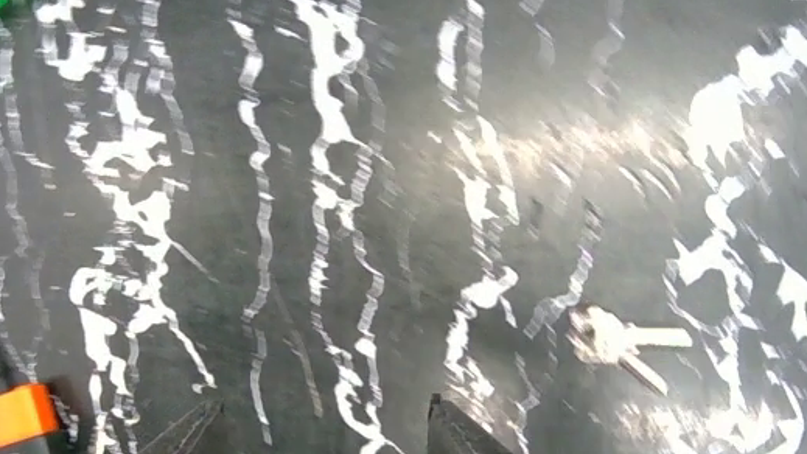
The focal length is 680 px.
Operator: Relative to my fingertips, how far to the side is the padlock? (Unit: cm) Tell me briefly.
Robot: Maybe 15.3 cm left.
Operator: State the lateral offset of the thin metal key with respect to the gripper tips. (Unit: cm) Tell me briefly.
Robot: 12.0 cm right, more or less.
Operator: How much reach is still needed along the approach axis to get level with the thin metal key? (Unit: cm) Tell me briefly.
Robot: Around 8.7 cm forward.
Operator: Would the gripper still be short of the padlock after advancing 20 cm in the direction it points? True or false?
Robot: False.
